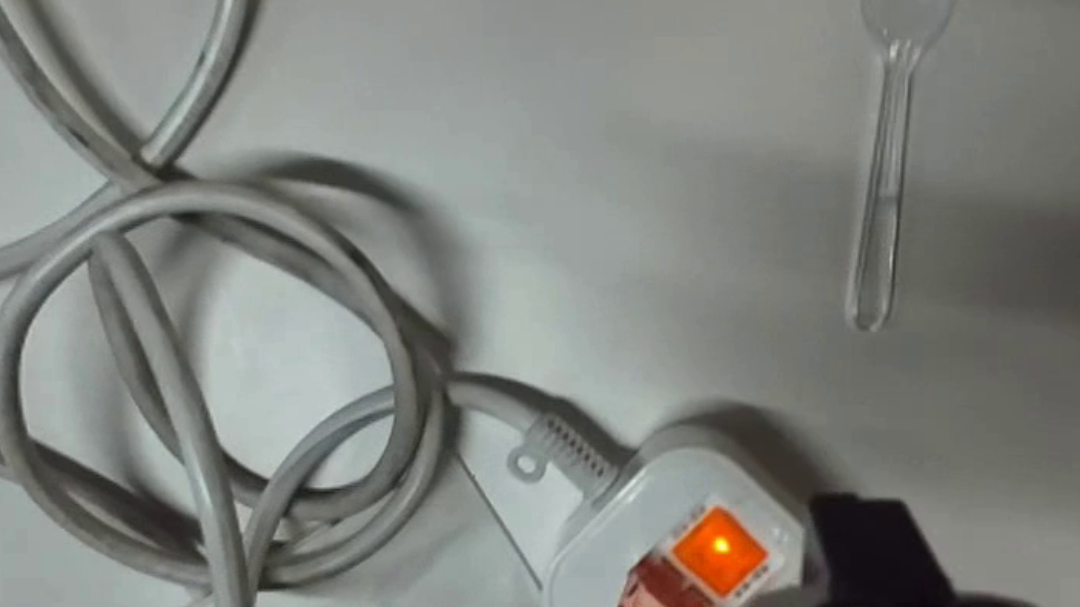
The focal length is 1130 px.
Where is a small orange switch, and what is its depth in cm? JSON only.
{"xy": [719, 552], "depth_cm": 33.0}
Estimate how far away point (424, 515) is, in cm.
36.3
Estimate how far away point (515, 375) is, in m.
0.358
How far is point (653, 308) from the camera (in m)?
0.352
